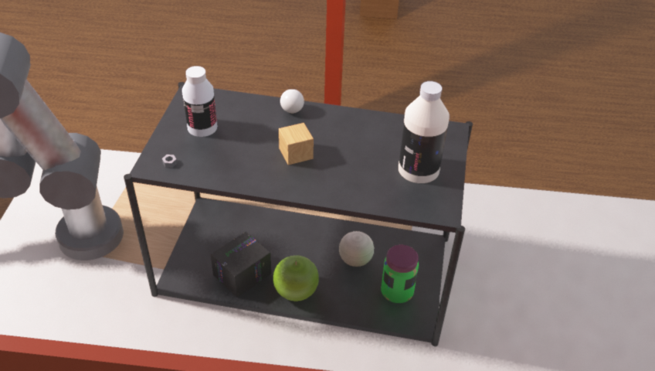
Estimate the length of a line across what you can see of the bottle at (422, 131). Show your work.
Actual span ≈ 6.4 cm
Edge pixels: (403, 128), (446, 135)
Span in the image = √((446 - 403)² + (135 - 128)²) = 44 px
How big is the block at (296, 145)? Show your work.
Actual span ≈ 5.8 cm
Edge pixels: (292, 126), (300, 161)
Span in the image = √((300 - 292)² + (161 - 126)²) = 36 px
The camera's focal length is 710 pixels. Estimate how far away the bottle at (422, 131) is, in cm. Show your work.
Depth = focal length · actual span / span in the image = 710 · 6.4 / 44 = 103.3 cm
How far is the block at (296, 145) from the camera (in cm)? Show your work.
Depth = focal length · actual span / span in the image = 710 · 5.8 / 36 = 114.4 cm
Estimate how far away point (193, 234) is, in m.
1.416
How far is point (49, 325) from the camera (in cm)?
126.8
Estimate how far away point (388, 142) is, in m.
1.189
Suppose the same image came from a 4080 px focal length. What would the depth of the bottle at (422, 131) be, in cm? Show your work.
Depth = focal length · actual span / span in the image = 4080 · 6.4 / 44 = 593.5 cm
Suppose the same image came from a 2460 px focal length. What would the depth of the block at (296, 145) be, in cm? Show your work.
Depth = focal length · actual span / span in the image = 2460 · 5.8 / 36 = 396.3 cm
